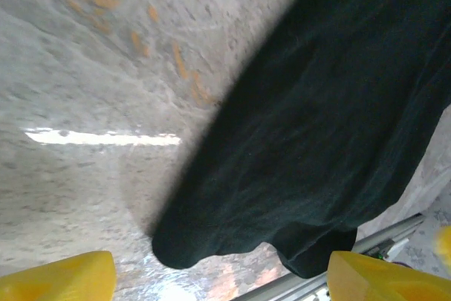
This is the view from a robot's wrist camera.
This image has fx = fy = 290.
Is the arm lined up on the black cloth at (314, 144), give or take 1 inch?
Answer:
no
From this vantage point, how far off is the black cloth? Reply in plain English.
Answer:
Estimated at 6.3 inches.
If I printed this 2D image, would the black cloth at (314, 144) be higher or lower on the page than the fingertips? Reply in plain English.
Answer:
In the 2D image, the black cloth at (314, 144) appears higher than the fingertips.
